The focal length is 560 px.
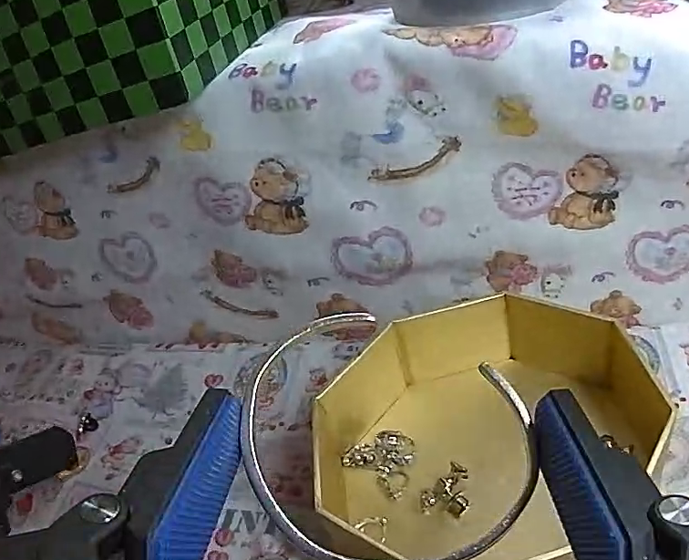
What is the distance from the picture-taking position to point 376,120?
8.26 inches

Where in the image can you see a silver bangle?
[299, 537]

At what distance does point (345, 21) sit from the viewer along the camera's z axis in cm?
22.6

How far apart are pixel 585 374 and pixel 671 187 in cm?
8.6

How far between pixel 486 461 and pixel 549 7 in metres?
0.180

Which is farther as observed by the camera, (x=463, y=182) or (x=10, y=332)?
(x=10, y=332)

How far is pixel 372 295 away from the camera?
0.867 ft

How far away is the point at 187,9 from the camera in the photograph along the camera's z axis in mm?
192

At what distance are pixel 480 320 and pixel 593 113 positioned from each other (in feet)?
0.320

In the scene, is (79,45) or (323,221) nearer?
(79,45)

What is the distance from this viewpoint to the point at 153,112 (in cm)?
20.2

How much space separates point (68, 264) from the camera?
296 mm

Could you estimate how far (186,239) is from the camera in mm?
269

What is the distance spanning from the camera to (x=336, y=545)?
0.176 metres

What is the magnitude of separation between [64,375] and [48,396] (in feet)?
0.059

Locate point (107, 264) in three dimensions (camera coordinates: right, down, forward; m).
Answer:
(-0.131, -0.007, 0.290)

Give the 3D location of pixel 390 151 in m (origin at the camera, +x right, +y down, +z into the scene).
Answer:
(0.018, -0.051, 0.218)

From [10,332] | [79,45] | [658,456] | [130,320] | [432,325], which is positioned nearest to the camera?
[658,456]
